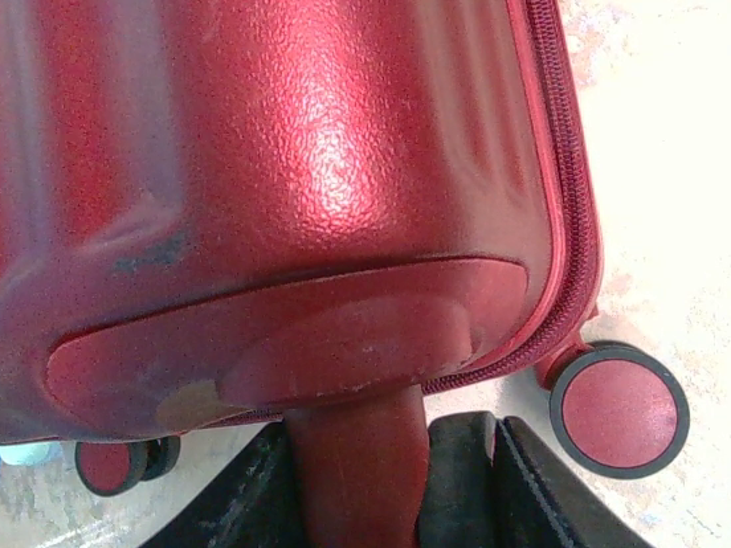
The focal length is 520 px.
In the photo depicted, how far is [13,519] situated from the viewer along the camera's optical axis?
0.505 meters

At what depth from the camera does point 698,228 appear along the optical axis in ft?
0.788

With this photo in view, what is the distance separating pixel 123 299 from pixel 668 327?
0.255m

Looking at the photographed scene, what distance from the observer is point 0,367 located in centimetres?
7.4

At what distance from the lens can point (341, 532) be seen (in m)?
0.071

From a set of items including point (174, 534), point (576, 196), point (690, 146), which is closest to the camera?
point (174, 534)

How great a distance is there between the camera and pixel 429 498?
7.2 cm

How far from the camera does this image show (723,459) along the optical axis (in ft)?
0.761

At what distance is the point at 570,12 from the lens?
0.272 metres

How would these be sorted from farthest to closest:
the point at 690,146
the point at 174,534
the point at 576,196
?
the point at 690,146
the point at 576,196
the point at 174,534

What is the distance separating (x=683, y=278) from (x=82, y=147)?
261mm

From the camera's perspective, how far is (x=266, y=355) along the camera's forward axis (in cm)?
6.1

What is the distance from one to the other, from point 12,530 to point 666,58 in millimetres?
652

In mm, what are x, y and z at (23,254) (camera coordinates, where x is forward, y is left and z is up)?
(69, 45, 3)

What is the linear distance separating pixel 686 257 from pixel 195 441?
0.347m

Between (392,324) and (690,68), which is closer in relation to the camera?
(392,324)

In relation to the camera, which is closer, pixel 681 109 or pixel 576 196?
pixel 576 196

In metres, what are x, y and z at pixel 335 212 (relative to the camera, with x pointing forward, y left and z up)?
(0.057, 0.003, 0.007)

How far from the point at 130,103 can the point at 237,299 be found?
2.5 cm

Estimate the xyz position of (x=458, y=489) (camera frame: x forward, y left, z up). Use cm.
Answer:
(7.4, -1.3, -3.1)

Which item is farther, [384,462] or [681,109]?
[681,109]

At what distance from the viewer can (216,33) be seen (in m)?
0.055
